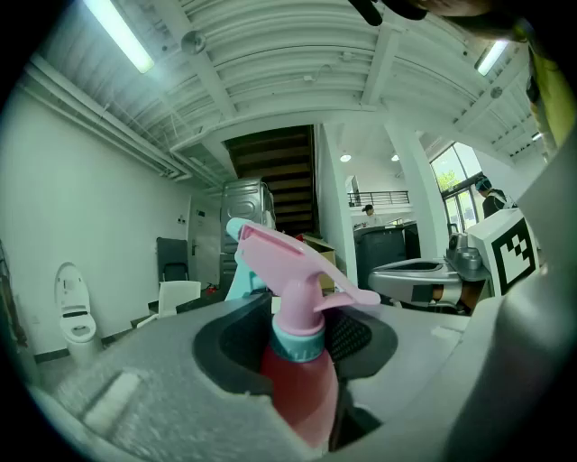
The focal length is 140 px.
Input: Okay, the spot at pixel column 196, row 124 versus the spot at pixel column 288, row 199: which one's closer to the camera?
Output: the spot at pixel column 196, row 124
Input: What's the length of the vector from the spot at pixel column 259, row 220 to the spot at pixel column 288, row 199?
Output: approx. 3.9 feet
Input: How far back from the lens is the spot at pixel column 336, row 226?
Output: approx. 4.7 feet
